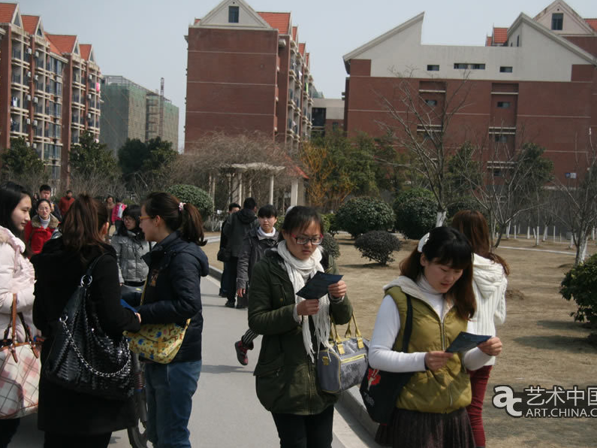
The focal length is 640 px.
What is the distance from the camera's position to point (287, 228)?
332 cm

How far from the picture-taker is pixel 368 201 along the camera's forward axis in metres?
24.6

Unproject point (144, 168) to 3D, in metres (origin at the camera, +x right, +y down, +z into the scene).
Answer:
(-12.92, -4.63, 53.80)

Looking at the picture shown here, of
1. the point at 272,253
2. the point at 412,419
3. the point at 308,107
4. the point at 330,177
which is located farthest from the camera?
the point at 308,107

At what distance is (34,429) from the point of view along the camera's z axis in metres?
4.92

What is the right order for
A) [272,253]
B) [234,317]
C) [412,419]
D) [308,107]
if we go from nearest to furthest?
1. [412,419]
2. [272,253]
3. [234,317]
4. [308,107]

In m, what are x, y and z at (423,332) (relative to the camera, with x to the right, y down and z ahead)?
(0.53, 0.46, 2.71)

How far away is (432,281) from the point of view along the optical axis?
276 centimetres

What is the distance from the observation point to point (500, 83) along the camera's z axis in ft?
183

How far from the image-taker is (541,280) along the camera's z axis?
626 inches

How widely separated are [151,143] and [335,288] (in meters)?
56.1

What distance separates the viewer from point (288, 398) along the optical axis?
10.1 feet

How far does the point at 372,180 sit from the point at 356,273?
30.0 m

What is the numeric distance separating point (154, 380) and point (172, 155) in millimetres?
44920

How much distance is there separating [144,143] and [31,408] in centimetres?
5838

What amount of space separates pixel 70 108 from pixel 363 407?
73985mm

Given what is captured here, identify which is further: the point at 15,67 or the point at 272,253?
the point at 15,67

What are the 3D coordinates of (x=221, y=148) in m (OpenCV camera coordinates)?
(-4.27, -4.20, 35.66)

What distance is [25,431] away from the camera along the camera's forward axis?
487cm

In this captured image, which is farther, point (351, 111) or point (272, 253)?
point (351, 111)

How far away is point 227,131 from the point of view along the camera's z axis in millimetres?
53054

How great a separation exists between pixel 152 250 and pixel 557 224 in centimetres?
3558

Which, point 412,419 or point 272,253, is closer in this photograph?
point 412,419
